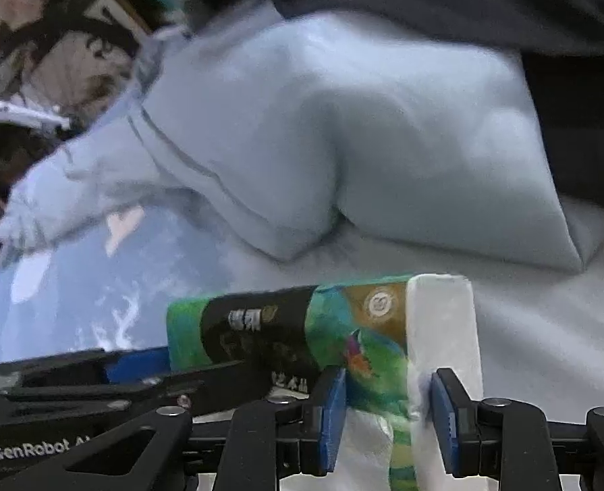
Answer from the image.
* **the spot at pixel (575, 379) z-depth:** 0.21 metres
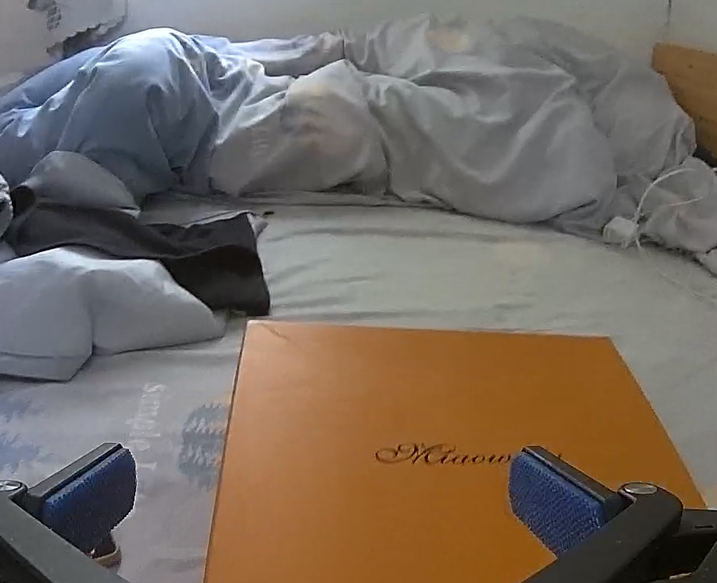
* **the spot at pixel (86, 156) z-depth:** 0.86 metres
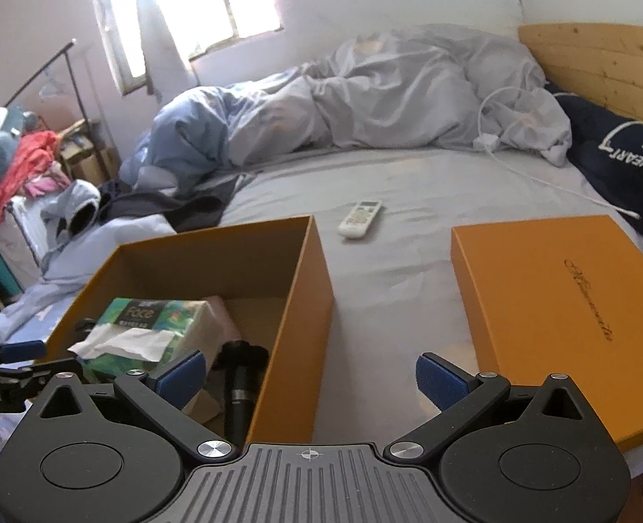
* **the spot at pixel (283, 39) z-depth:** 1.20 metres
